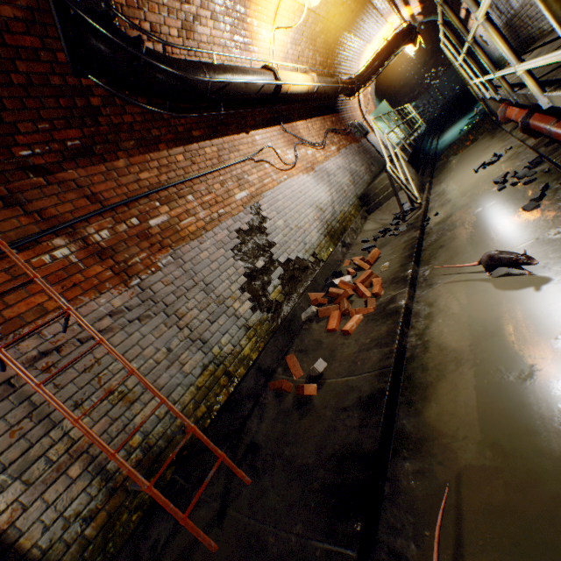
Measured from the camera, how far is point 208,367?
292 centimetres

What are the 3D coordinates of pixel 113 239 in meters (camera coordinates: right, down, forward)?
(-1.73, -0.42, 2.91)

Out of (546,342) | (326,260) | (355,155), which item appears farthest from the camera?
(355,155)

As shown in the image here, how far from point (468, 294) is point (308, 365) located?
1.71 m

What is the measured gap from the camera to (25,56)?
251 cm

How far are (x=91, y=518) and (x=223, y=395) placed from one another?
4.16 ft

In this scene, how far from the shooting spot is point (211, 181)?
167 inches

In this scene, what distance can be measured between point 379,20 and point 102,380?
510 inches

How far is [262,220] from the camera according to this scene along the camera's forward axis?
4625 mm

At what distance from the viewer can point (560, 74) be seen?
6.86 feet

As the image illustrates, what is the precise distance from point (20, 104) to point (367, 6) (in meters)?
9.56

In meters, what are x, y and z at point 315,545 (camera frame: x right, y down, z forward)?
(0.19, 1.47, 1.56)

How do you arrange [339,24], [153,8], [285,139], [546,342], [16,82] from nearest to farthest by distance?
[546,342] < [16,82] < [153,8] < [285,139] < [339,24]

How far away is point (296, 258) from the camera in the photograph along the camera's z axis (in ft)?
15.5

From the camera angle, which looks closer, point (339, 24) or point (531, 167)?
point (531, 167)

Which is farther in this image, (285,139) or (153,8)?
(285,139)

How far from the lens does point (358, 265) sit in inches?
184

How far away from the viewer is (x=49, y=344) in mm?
2219

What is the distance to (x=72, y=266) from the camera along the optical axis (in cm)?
256

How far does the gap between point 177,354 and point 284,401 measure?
1155mm

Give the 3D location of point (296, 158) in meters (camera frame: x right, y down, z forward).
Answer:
(0.36, -2.73, 6.26)

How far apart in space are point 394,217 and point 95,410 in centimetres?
596

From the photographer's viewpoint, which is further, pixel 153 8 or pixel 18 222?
pixel 153 8
